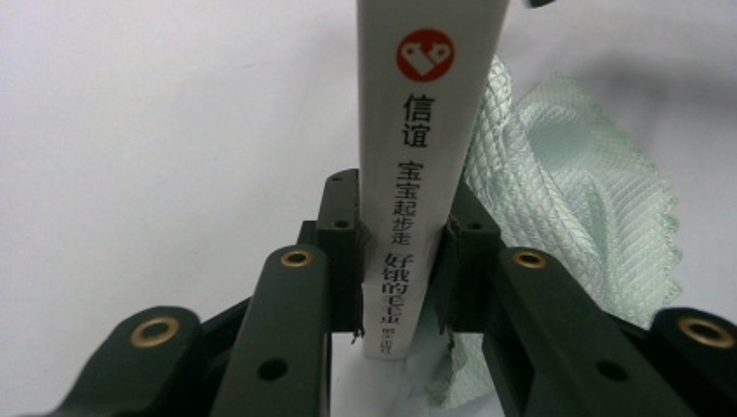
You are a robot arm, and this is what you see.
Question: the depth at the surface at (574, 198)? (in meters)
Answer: The camera is separated from the surface at (574, 198) by 0.179 metres.

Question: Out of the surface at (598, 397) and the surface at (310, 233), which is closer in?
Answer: Looking at the surface at (598, 397) and the surface at (310, 233), what sits nearer the lens is the surface at (598, 397).

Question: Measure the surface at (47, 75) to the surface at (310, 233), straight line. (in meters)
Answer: The estimated distance from the surface at (310, 233) to the surface at (47, 75) is 0.243 metres.

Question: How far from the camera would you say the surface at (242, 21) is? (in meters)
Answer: The distance from the camera to the surface at (242, 21) comes out to 0.280 metres.

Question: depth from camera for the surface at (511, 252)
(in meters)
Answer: The surface at (511, 252) appears at a camera distance of 0.078 metres.

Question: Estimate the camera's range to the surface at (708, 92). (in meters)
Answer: The distance between the lens and the surface at (708, 92) is 0.254 metres.

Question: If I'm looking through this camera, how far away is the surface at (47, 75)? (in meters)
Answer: Seen from the camera, the surface at (47, 75) lies at a depth of 0.229 metres.

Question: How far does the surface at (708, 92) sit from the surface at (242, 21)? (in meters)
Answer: A string stretched from the surface at (242, 21) to the surface at (708, 92) would measure 0.331 metres.

